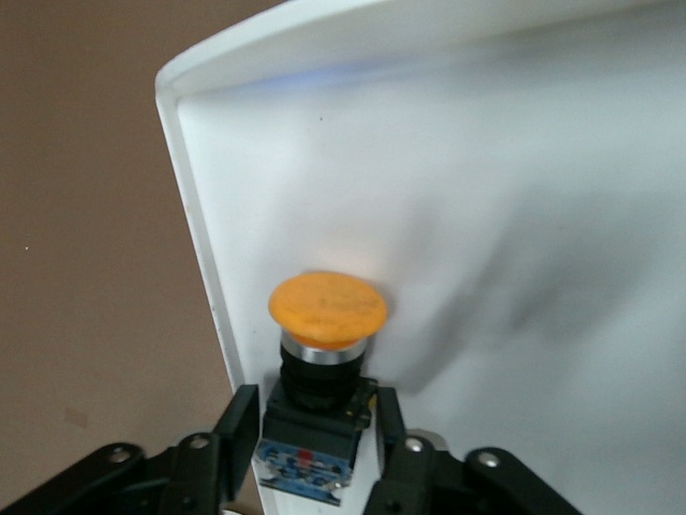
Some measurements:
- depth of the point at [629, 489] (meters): 0.142
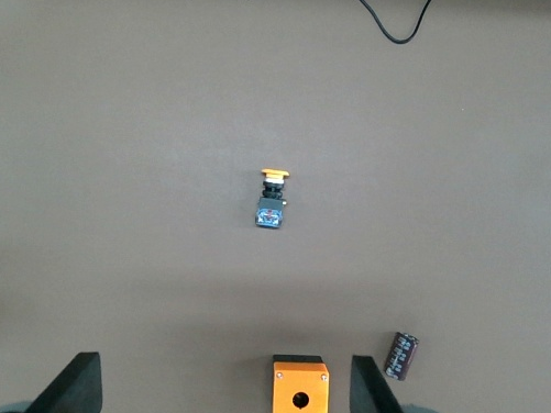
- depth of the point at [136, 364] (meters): 0.608
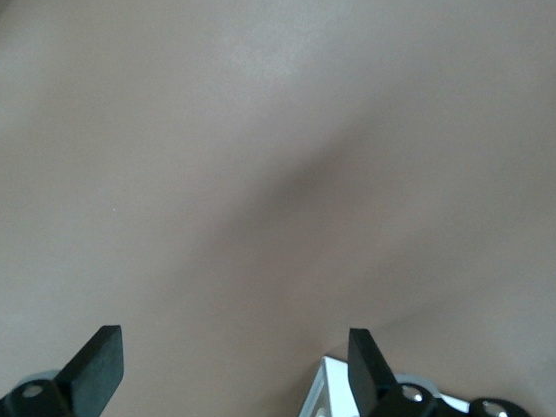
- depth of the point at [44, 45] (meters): 0.415
